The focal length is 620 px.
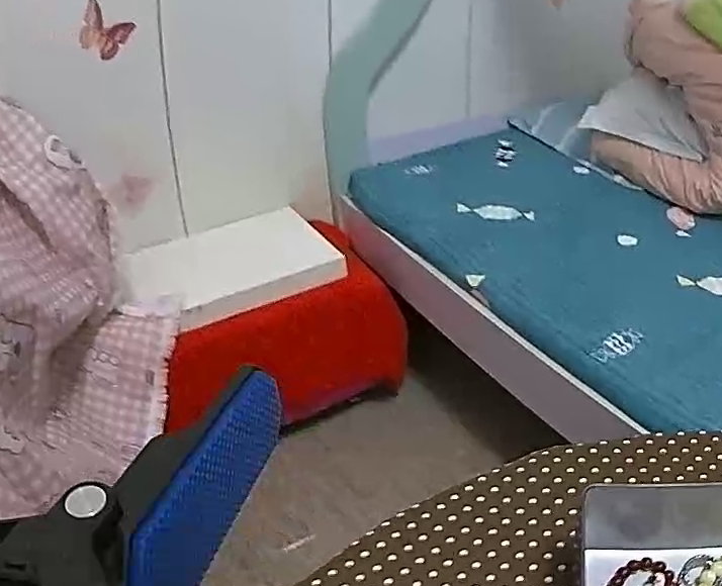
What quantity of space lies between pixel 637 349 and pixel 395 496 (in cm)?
59.7

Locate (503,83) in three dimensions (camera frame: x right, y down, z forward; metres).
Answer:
(0.385, -0.584, 1.624)

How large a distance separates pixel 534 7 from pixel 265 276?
104.7 centimetres

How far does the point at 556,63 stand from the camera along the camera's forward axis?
1.664m

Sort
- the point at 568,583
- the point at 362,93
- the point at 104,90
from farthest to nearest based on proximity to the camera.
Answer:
1. the point at 362,93
2. the point at 104,90
3. the point at 568,583

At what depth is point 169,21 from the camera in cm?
118.7

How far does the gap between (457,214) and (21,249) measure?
0.875 m

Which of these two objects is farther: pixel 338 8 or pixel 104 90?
pixel 338 8

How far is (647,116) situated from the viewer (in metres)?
1.299

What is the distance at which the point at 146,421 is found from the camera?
1.073 m

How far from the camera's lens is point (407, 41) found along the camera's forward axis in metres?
1.438

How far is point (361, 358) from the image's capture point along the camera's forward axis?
1.361 metres

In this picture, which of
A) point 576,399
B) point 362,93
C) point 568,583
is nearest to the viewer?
point 568,583

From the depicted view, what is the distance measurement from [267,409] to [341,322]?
1172mm

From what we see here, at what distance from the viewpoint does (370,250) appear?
57.17 inches

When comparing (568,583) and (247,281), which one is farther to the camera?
(247,281)

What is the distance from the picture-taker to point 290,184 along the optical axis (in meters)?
1.501

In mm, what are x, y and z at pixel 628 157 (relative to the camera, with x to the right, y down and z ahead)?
(625, -317, 1337)

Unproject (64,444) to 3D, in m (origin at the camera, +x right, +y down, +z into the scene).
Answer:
(-0.479, 0.246, 0.882)

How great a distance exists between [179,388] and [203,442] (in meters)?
1.139

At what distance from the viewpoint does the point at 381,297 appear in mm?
1314

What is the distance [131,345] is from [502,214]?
2.645 feet

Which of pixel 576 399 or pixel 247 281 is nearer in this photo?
pixel 576 399
